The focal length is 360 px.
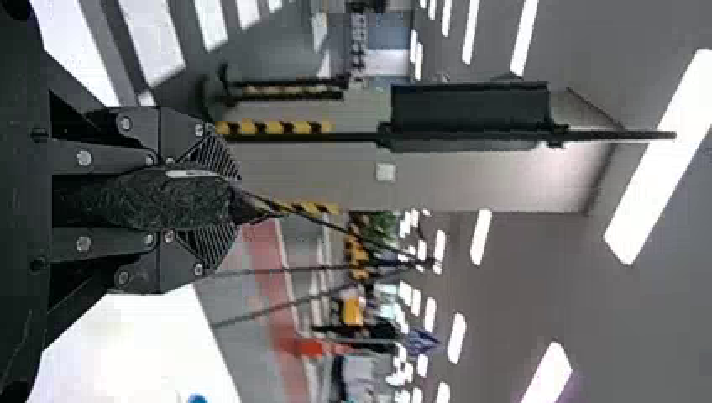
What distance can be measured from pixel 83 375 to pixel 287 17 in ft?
15.591

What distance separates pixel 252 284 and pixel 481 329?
3.593 meters

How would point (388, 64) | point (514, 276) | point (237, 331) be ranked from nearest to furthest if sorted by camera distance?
1. point (237, 331)
2. point (514, 276)
3. point (388, 64)

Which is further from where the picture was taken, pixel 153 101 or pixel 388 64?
pixel 388 64

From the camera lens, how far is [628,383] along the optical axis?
2254mm

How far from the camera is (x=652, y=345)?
206.0cm

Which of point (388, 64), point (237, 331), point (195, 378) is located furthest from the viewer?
point (388, 64)

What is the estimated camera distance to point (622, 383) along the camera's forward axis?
2311 mm

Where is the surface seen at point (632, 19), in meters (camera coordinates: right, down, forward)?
(1.752, -1.152, 2.287)

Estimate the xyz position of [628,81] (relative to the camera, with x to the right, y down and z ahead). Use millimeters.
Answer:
(1748, -764, 2309)

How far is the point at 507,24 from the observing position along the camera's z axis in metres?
4.339

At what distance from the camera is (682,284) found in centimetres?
186.2

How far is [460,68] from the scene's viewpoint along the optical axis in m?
6.445

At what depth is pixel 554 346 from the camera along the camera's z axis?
124.84 inches

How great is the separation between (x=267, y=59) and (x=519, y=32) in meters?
2.719

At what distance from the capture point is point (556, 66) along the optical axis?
3227 mm

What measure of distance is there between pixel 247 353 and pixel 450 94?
2.763m

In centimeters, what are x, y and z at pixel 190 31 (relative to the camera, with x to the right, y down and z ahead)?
(-99.3, -101.4, 215.9)

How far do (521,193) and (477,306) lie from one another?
10.872ft

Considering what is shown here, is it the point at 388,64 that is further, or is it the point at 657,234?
the point at 388,64

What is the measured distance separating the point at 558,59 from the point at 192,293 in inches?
140.99

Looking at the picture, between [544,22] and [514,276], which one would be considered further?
[514,276]

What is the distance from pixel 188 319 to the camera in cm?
68.0
